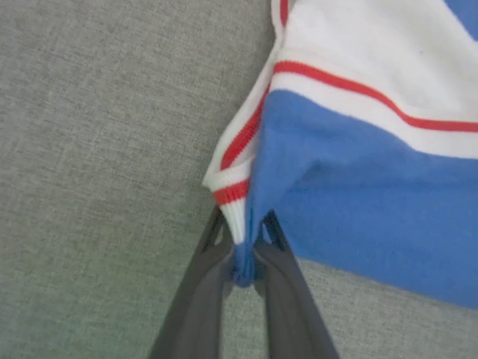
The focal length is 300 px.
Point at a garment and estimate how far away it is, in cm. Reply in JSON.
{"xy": [422, 186], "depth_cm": 13.8}
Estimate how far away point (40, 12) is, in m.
0.116
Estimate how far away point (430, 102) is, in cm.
13.7
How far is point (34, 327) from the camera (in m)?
0.101
